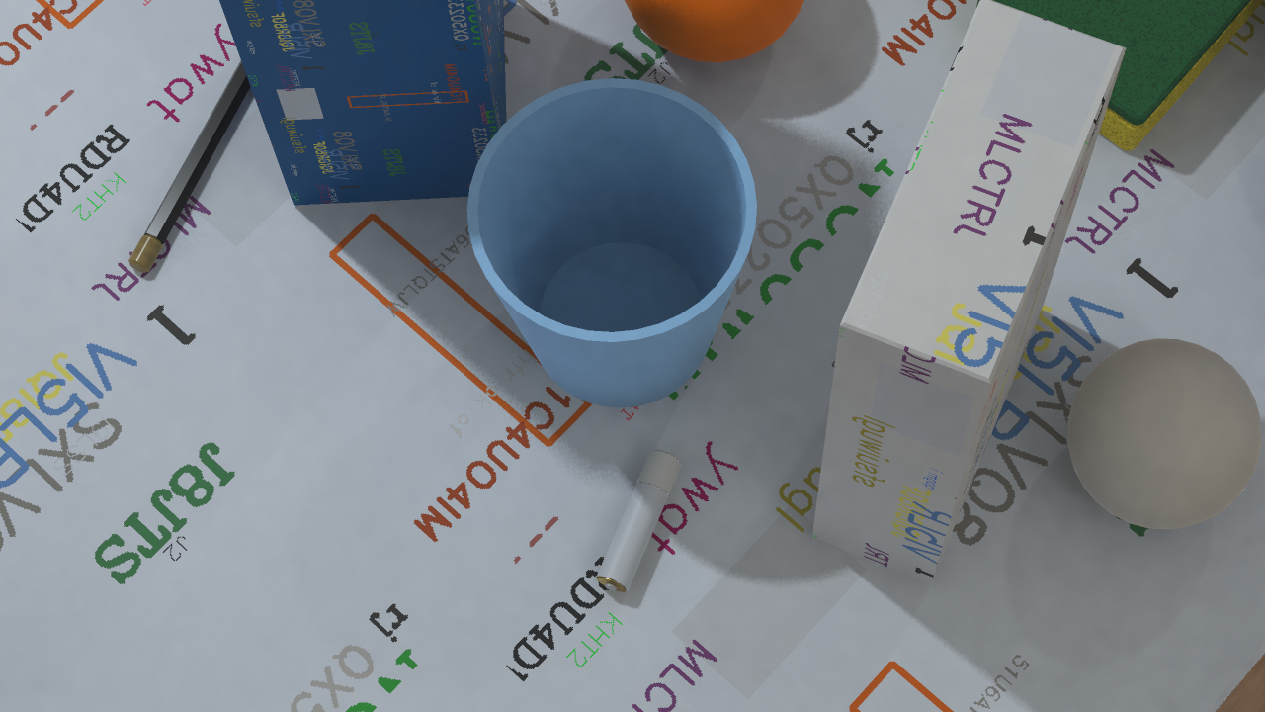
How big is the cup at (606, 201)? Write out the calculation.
Actual size ≈ 9.4 cm
Edges: (540, 97), (704, 356)
Apparent size = √((704 − 540)² + (356 − 97)²) = 307 px
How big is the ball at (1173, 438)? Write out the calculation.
Actual size ≈ 5.5 cm
Edges: (1078, 391), (1251, 477)
Apparent size = √((1251 − 1078)² + (477 − 391)²) = 193 px
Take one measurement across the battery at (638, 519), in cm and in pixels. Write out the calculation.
Actual size ≈ 4.6 cm
Edges: (609, 589), (667, 453)
Apparent size = √((667 − 609)² + (589 − 453)²) = 148 px
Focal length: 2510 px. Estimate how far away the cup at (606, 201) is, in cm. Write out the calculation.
Depth = focal length × actual size ÷ apparent size = 2510 × 9.4 ÷ 307 = 76.9 cm
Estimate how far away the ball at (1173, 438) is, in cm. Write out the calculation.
Depth = focal length × actual size ÷ apparent size = 2510 × 5.5 ÷ 193 = 71.5 cm
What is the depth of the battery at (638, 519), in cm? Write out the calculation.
Depth = focal length × actual size ÷ apparent size = 2510 × 4.6 ÷ 148 = 78.0 cm
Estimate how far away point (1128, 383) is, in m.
0.729
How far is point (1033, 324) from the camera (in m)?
0.768
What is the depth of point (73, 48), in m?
0.838
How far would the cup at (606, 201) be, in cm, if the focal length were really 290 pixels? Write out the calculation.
Depth = focal length × actual size ÷ apparent size = 290 × 9.4 ÷ 307 = 8.9 cm
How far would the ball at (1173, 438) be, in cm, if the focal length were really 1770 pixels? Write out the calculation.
Depth = focal length × actual size ÷ apparent size = 1770 × 5.5 ÷ 193 = 50.4 cm
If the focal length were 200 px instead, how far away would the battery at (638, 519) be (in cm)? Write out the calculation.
Depth = focal length × actual size ÷ apparent size = 200 × 4.6 ÷ 148 = 6.2 cm
